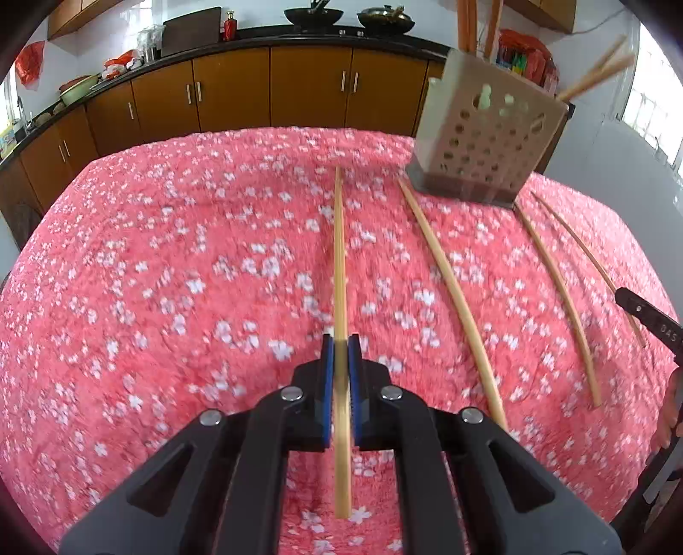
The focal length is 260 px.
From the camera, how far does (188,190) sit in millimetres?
208

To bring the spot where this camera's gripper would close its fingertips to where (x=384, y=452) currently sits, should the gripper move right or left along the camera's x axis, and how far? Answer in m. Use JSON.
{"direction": "right", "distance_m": 0.021}

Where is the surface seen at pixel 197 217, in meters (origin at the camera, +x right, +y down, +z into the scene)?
(-0.116, -0.049, 0.186)

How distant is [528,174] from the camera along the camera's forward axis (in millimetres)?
209

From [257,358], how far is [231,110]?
1337 mm

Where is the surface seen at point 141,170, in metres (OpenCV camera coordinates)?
(-0.243, -0.132, 0.231)

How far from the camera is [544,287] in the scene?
176 mm

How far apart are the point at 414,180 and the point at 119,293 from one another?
271 millimetres

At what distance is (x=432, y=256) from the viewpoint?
18.2 centimetres

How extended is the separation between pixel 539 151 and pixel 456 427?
26.6 centimetres

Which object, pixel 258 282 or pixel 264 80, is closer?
pixel 258 282

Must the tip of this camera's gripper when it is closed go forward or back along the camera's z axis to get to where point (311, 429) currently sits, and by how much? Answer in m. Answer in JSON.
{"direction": "back", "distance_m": 0.064}

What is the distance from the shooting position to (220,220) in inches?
7.31

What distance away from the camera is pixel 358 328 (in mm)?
142

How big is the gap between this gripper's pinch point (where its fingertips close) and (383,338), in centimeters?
2.6

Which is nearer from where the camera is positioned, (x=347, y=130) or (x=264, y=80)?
(x=347, y=130)

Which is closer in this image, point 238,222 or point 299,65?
point 238,222

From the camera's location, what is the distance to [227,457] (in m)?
0.06

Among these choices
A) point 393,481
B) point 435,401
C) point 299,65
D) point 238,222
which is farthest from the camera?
point 299,65

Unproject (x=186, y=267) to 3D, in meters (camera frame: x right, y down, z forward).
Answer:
(-0.103, -0.007, 0.155)

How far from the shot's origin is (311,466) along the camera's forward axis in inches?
3.76

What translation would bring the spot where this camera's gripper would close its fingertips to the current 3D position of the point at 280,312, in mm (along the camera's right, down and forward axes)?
(-33, -16, 13)

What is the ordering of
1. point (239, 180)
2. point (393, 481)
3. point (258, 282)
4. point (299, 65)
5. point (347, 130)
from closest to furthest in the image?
point (393, 481) → point (258, 282) → point (239, 180) → point (347, 130) → point (299, 65)

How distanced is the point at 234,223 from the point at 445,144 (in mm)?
186

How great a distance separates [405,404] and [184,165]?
11.84 inches

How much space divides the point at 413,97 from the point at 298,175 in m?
1.24

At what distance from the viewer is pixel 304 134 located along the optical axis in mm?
291
